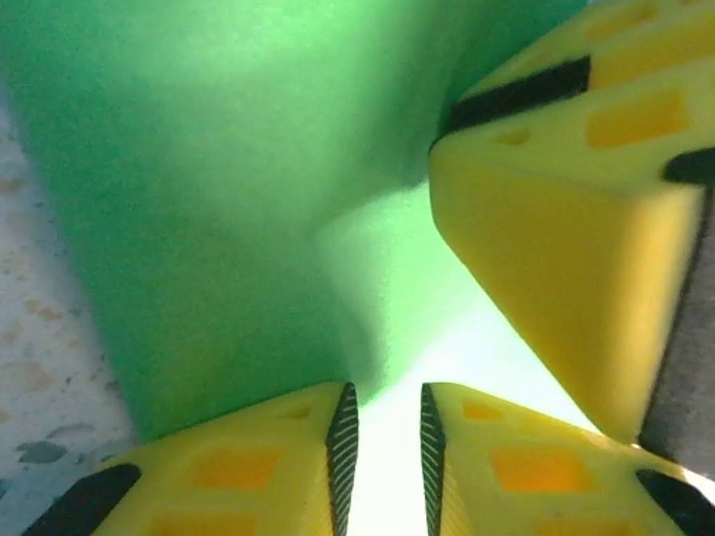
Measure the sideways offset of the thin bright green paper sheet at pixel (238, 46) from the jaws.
0.017 m to the left
